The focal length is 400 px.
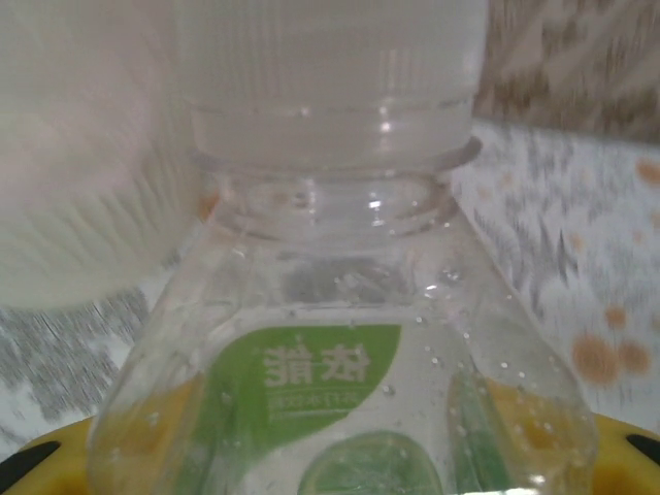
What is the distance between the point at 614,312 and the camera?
38.6cm

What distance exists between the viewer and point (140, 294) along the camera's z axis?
1.072ft

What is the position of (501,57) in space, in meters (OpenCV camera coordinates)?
(0.183, -0.208, 0.433)

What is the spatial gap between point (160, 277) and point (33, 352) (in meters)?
0.102

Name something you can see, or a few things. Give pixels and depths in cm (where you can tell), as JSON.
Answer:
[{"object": "bin", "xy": [62, 206], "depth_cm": 21.5}, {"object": "green-labelled bottle", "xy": [341, 382]}]

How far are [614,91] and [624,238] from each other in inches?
7.08

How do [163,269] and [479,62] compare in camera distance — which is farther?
[479,62]

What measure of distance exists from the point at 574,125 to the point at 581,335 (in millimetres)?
292

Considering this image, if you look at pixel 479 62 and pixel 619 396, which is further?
pixel 479 62

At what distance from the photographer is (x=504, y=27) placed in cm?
40.3

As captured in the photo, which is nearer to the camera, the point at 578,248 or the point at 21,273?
the point at 21,273

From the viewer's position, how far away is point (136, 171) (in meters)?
0.239

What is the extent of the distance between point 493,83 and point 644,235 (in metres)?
0.237

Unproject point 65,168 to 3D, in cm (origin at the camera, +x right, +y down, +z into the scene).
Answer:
(-13.2, -3.9, 19.5)

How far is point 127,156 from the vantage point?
0.224m

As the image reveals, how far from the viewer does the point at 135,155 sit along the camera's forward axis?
0.229 m

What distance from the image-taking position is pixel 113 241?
0.907 ft

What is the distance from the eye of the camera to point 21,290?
0.303 meters
